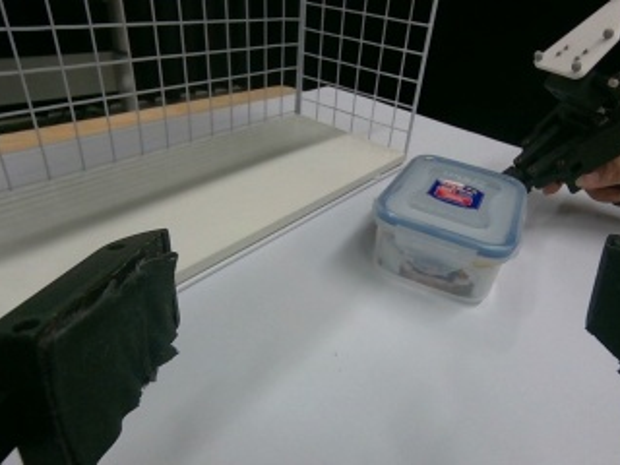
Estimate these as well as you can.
> What depth does the camera see the surface at column 450, row 241 at? Round it.
25 centimetres
> Camera-to-box at column 450, row 227 range? Round it.
25 centimetres
> Tell me how far into the scene the surface at column 558, row 252 sits, measured from the camera. Round it.
33 centimetres
